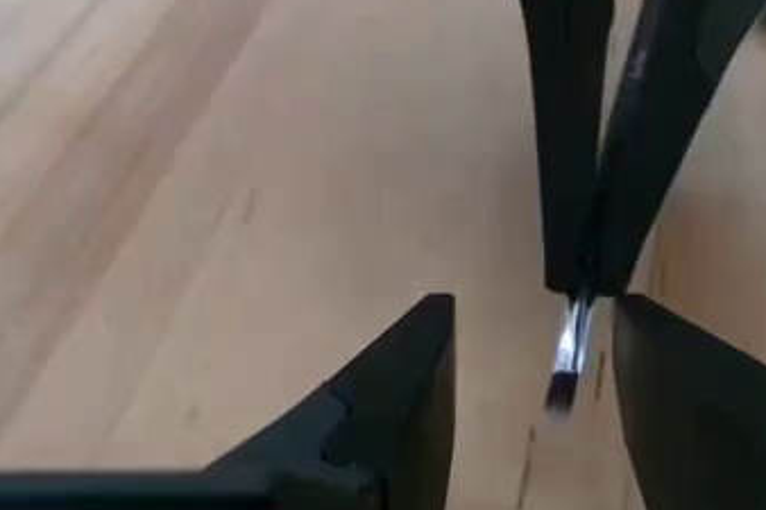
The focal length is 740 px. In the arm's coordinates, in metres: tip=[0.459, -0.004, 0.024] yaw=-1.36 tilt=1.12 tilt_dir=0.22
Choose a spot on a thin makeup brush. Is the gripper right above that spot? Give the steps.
Thin makeup brush: at (569, 345)
Where the gripper would land: (531, 415)
Gap right in the image ≈ 0.006 m
Gap up in the image ≈ 0.009 m
Image right, in the arm's axes = (cos(yaw), sin(yaw)) = (cos(-1.36), sin(-1.36)) = (0.209, -0.978)
Image up, in the arm's axes = (-sin(yaw), cos(yaw)) = (0.978, 0.209)
Move = gap right * image right + gap up * image up = 0.006 * (0.209, -0.978) + 0.009 * (0.978, 0.209) = (0.010, -0.004) m
Target = tip + move = (0.459, -0.004) + (0.010, -0.004) = (0.469, -0.008) m
Length of the move = sqrt(0.010^2 + (-0.004)^2) = 0.011 m
Lined up (within 0.02 m)? 0.011 < 0.02, so yes
